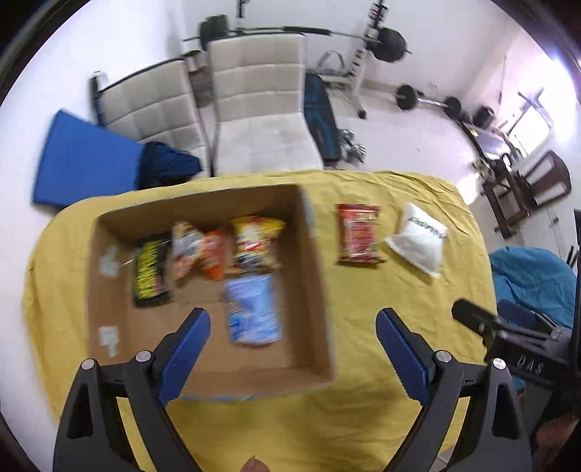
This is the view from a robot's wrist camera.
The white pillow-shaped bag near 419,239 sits fourteen inches from the camera.
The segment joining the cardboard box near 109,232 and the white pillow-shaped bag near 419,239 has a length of twenty-one inches.
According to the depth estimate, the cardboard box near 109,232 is eleven inches from the camera.
